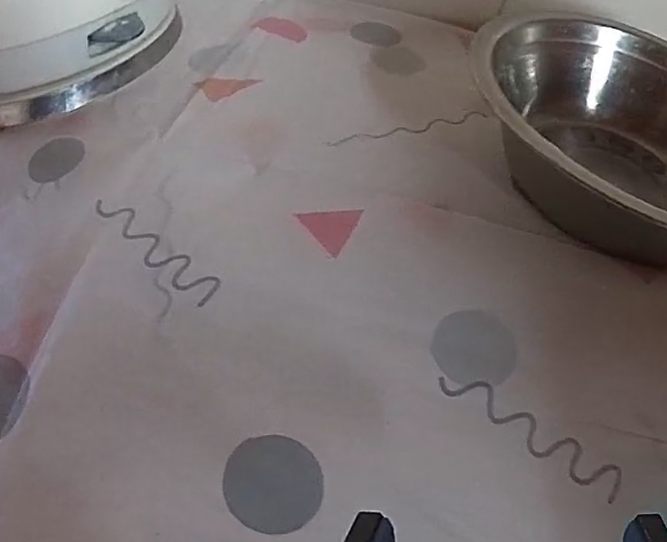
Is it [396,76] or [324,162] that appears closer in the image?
[324,162]

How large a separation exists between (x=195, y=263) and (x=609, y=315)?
0.161 m

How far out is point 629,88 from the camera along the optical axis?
287mm

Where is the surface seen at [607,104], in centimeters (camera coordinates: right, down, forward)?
(13.8, -9.3, 29.2)

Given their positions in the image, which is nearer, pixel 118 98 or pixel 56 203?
pixel 56 203

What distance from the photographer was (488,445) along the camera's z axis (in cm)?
18.3

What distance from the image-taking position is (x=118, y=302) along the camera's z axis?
0.694ft

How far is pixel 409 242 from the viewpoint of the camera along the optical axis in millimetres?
238

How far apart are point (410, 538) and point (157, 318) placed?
0.113m

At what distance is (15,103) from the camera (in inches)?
10.81

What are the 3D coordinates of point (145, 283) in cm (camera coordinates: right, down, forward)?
(-7.0, 0.3, 21.8)

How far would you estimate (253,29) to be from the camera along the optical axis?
0.341 metres

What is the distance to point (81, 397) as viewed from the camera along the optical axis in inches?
7.36

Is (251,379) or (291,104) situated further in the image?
(291,104)

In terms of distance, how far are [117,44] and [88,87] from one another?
0.025 metres

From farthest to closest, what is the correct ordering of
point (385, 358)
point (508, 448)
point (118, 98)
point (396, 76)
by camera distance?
point (396, 76) > point (118, 98) > point (385, 358) > point (508, 448)

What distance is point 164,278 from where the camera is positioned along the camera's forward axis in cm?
22.0

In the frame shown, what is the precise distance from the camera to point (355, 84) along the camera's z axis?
310mm

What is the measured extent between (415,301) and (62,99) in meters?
0.209

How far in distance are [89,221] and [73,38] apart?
0.330 feet

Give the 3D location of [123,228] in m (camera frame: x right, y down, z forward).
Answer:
(-0.085, -0.019, 0.235)

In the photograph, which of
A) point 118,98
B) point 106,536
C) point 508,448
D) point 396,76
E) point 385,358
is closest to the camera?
point 106,536

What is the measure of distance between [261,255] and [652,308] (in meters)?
0.158
